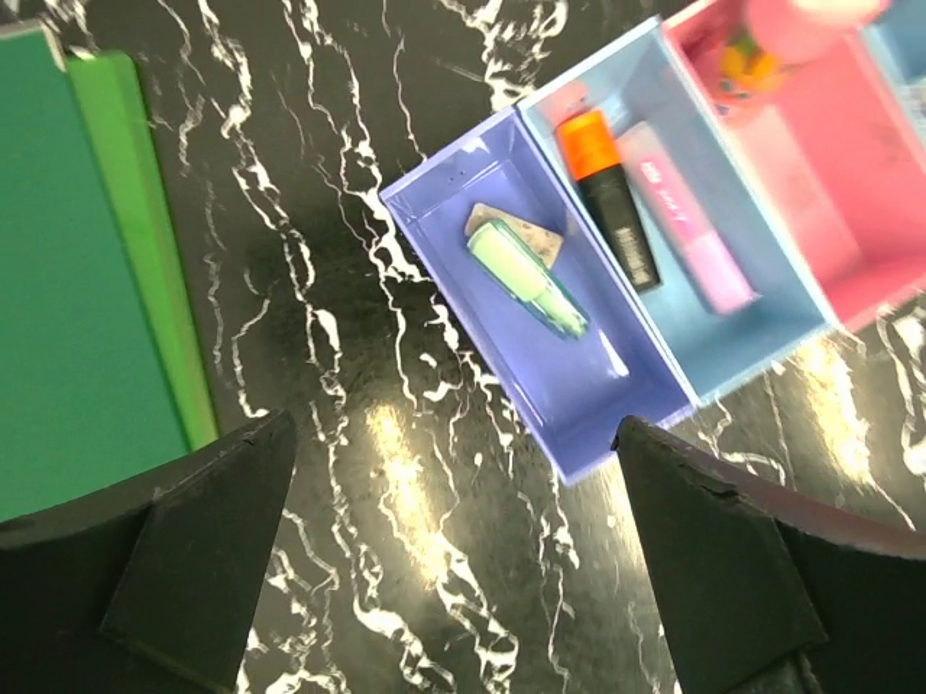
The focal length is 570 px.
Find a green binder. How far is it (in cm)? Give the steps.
Position in the image: (104, 80)
Opposite edges: (97, 57), (214, 416)
Apparent size = sqrt((214 - 97)^2 + (416 - 57)^2) = 378 px
Actual size ≈ 22.7 cm
Depth = focal length * actual size / apparent size = 570 * 22.7 / 378 = 34.2 cm
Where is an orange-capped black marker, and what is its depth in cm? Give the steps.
Position in the image: (586, 140)
Opposite edges: (577, 117), (642, 289)
Apparent size = sqrt((642 - 577)^2 + (289 - 117)^2) = 184 px
Actual size ≈ 10.3 cm
Depth = focal length * actual size / apparent size = 570 * 10.3 / 184 = 31.9 cm
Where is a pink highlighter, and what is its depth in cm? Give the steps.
Position in the image: (699, 246)
Opposite edges: (627, 132), (737, 308)
Apparent size = sqrt((737 - 627)^2 + (308 - 132)^2) = 208 px
Actual size ≈ 11.6 cm
Depth = focal length * actual size / apparent size = 570 * 11.6 / 208 = 31.8 cm
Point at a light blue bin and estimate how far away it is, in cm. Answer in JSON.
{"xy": [634, 78], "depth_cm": 29.3}
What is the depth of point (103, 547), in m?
0.070
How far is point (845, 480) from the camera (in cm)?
34.0
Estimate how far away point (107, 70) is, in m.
0.335
